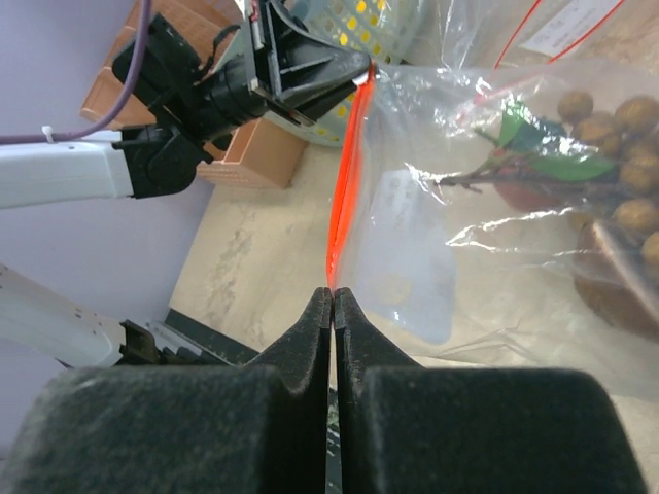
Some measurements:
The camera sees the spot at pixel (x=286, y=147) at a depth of 0.628m.
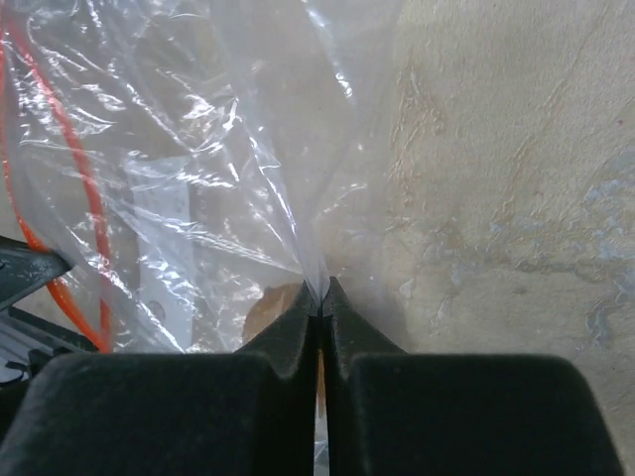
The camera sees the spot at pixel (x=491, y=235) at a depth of 0.161m.
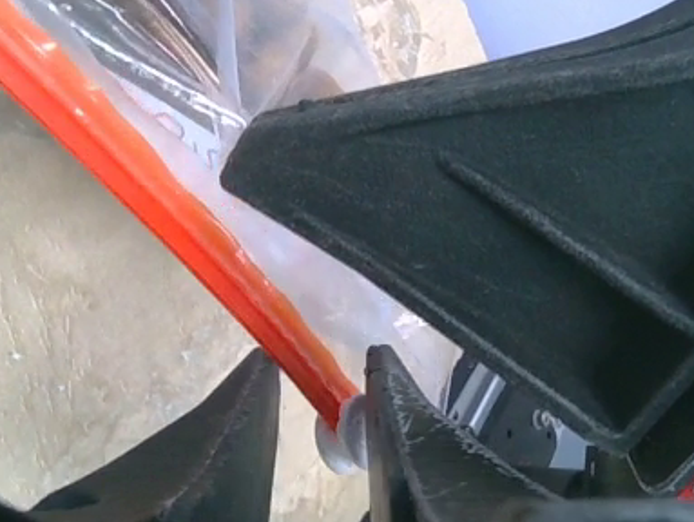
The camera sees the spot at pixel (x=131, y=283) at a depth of 0.278m.
